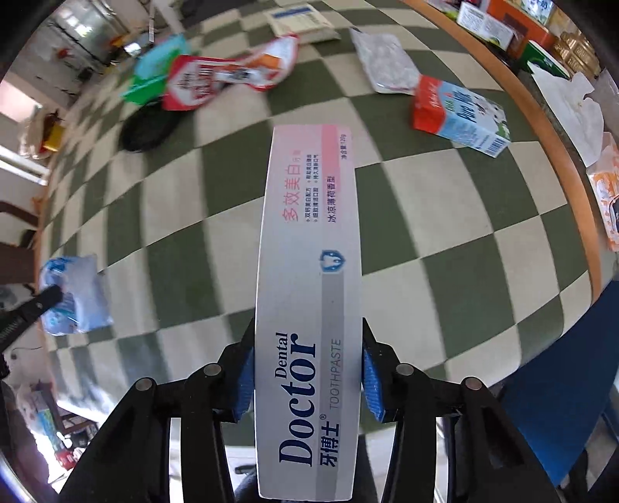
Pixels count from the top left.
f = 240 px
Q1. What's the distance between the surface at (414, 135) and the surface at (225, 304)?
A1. 20.8 centimeters

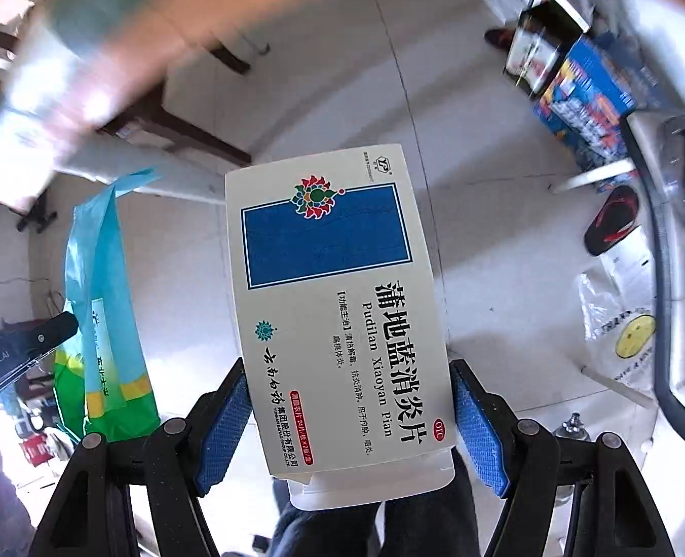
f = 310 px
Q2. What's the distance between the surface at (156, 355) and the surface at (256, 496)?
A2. 62.6 centimeters

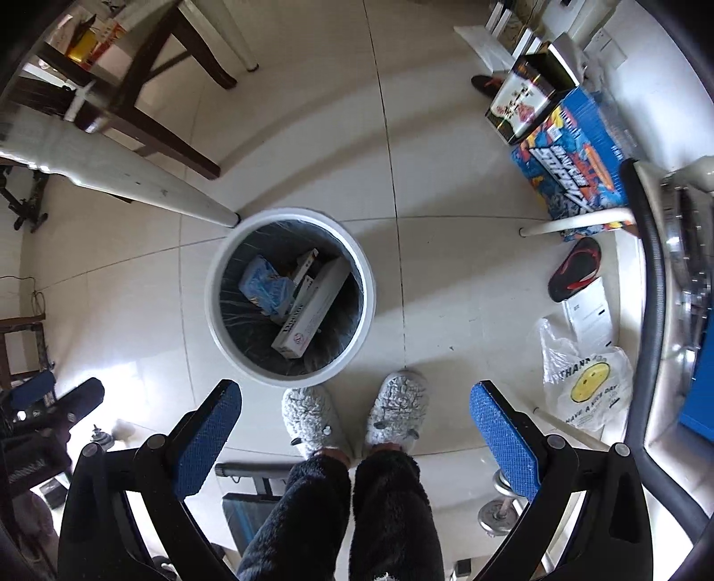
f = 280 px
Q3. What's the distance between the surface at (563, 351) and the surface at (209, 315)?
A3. 75.5 centimeters

